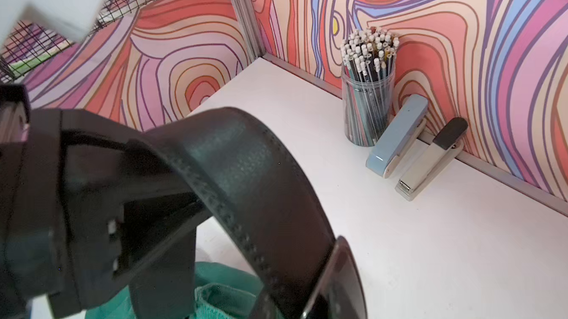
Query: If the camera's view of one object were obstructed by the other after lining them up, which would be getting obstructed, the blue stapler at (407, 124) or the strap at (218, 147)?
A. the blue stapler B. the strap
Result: A
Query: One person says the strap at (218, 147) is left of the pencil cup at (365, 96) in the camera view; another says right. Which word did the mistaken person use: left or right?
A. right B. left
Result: A
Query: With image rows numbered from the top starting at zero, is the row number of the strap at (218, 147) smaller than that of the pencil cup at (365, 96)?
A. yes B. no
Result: B
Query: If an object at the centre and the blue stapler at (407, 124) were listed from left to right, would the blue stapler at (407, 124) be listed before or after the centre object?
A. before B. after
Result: B
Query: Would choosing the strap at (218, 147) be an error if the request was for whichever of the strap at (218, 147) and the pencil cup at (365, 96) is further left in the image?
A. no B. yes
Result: A
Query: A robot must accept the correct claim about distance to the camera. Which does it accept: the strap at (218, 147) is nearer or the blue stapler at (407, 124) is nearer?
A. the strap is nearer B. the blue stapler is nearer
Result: A
